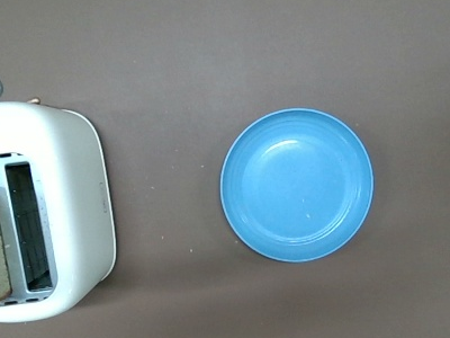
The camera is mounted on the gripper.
**With the least rotation, the arm should get the blue plate near (x=297, y=174) off the edge of the image. Should the camera yaw left or right?**
left

**In a horizontally flipped print of this photo, which half, right or left, should you tell a friend to check for the toaster?**
right

